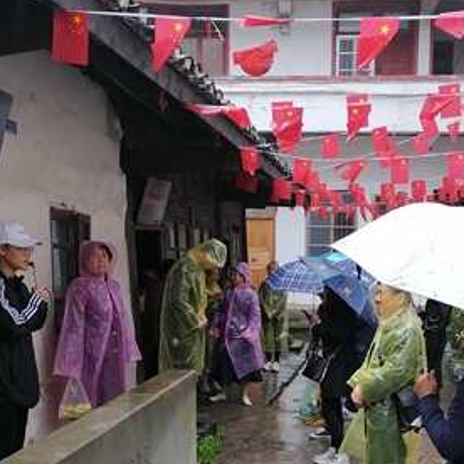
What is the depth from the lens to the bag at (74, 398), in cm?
570.0
